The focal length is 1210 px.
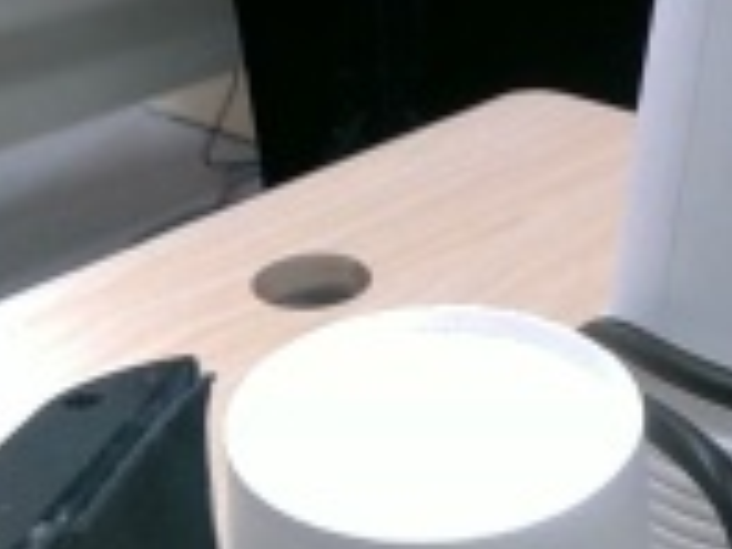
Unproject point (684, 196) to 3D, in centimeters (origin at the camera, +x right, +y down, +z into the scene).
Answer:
(5.5, -1.3, 20.4)

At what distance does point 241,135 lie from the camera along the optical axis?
7.529 ft

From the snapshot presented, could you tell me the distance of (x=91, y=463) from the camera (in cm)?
8.3

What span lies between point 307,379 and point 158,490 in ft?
0.25

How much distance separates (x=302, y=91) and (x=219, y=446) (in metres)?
1.22

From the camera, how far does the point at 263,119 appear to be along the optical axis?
5.295 ft

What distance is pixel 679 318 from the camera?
0.695 feet

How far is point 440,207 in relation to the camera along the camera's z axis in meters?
0.57

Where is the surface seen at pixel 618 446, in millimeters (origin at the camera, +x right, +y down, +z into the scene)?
(32, 21, 146)

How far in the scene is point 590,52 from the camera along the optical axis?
121.4 cm

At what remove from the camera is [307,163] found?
166.2cm

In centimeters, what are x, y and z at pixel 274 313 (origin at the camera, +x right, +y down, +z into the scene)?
(-3.5, 1.6, 49.1)

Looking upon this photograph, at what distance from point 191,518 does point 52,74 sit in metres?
1.73

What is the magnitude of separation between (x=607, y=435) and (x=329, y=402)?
0.119ft

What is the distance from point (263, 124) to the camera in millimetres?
1617

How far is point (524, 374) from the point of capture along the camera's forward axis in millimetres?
162
